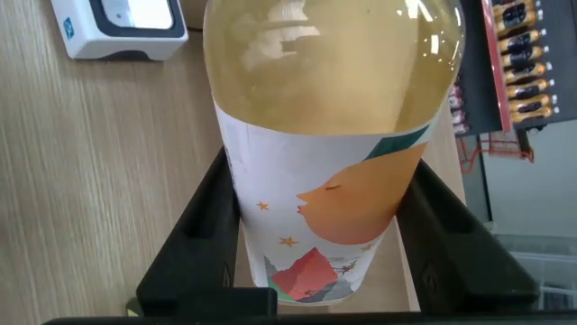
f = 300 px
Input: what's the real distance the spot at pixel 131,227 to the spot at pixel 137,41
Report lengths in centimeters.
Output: About 19.8 cm.
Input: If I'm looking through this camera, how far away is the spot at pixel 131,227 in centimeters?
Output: Somewhere near 32.1 cm.
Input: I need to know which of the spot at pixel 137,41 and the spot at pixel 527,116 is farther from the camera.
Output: That's the spot at pixel 527,116.
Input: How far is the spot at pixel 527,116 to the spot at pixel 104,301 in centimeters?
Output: My estimate is 187.8 cm.
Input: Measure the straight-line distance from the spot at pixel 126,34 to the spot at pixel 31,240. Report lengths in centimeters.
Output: Looks like 21.1 cm.
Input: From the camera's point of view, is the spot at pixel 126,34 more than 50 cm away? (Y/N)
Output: N
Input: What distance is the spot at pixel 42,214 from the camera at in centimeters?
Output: Maybe 26.6 cm.
